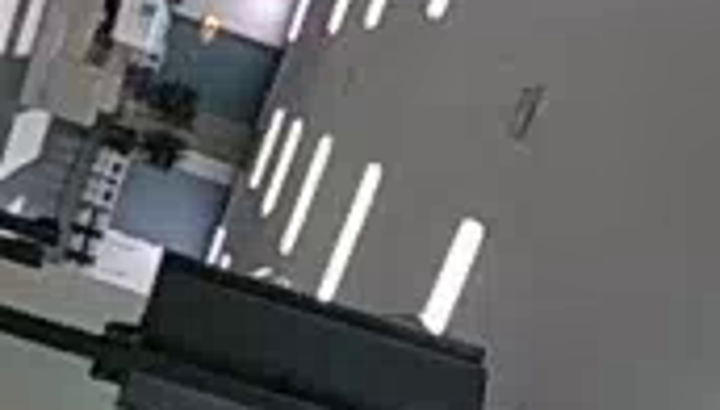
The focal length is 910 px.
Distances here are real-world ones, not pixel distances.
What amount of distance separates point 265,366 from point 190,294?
20.0 centimetres

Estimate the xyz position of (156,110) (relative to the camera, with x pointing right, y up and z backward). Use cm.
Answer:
(-218.9, 100.8, -957.3)

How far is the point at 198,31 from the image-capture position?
9.753 m

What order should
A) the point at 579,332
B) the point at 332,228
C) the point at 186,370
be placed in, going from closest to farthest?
1. the point at 186,370
2. the point at 579,332
3. the point at 332,228

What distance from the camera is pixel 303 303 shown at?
1.801 metres

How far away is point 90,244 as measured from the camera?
30.670ft

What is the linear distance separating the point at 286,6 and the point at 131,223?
2882 mm

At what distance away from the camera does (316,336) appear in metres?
1.779

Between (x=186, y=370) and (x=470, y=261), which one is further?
(x=470, y=261)

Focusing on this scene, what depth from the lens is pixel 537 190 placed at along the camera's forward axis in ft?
13.191

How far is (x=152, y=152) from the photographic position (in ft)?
31.443

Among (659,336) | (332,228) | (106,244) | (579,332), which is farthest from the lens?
(106,244)

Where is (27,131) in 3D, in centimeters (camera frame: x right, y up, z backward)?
(-252.8, 56.2, -663.1)

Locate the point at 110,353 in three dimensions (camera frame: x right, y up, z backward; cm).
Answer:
(-45.7, -27.2, -160.2)

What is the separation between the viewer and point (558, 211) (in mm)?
3754

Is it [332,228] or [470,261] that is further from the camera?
[332,228]

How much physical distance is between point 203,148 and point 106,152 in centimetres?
106.9

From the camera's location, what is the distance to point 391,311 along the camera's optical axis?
5313 millimetres

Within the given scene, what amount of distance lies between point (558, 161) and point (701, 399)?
1.515m

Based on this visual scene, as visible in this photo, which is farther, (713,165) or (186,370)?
(713,165)

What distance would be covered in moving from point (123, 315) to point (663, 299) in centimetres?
163.0

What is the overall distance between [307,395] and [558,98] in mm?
2704

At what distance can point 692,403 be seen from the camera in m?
2.612
